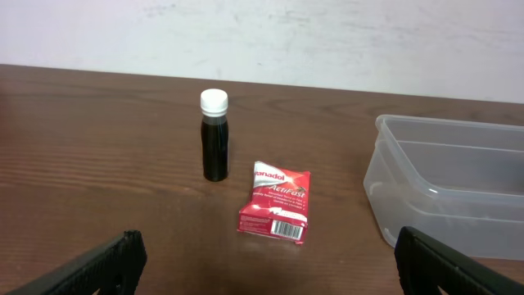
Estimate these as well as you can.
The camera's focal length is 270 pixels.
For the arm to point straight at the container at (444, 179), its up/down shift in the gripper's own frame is 5.2 inches down.
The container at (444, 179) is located 14.8 inches from the end effector's fingertips.
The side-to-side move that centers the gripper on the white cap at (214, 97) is 2.1 inches left.
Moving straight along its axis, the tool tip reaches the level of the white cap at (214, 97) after 8.4 inches.
